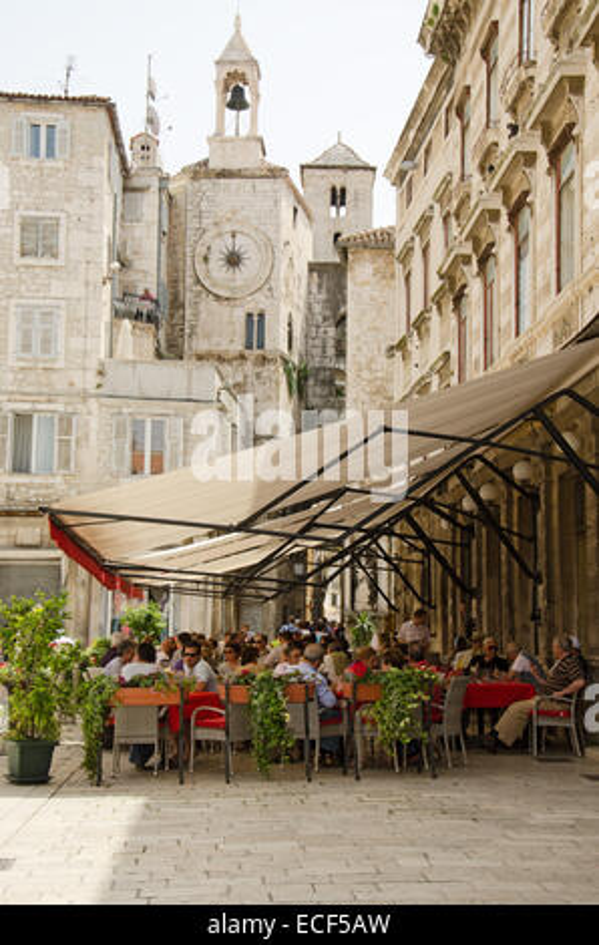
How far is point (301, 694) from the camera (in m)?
11.031
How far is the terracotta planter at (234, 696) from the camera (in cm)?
1121.1
